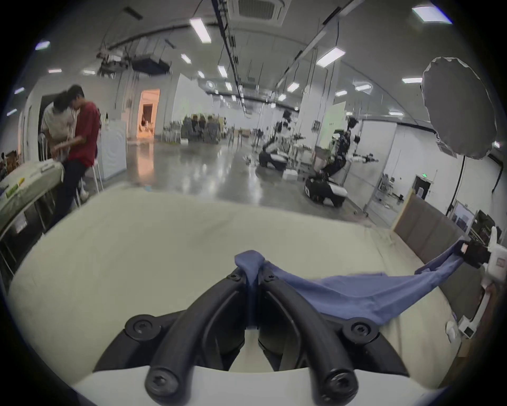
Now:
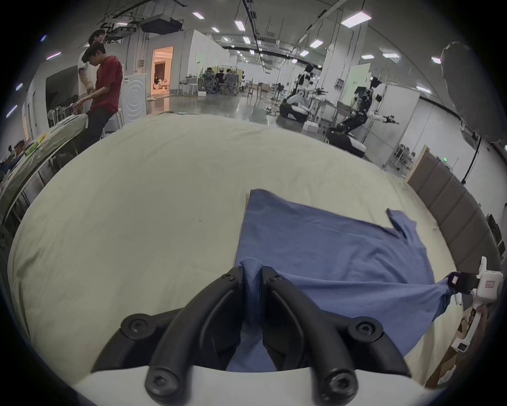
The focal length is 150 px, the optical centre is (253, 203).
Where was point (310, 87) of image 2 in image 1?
[288, 134]
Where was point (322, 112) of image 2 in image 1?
[300, 158]
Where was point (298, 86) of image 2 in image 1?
[276, 134]
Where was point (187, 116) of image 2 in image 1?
[151, 195]
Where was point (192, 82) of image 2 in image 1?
[176, 129]
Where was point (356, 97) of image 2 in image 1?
[334, 141]
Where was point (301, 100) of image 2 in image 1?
[280, 146]
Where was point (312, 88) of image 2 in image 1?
[290, 134]
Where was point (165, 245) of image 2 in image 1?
out of view
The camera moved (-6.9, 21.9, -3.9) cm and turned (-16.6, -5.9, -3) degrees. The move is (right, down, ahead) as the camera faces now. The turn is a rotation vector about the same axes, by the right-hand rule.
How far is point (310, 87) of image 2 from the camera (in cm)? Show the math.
Match in image 1: (288, 134)
Lens distortion: too large to triangulate
Depth ≈ 269.8 cm
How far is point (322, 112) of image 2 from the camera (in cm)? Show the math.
Match in image 1: (300, 158)
Lens distortion: too large to triangulate
Depth ≈ 313.9 cm
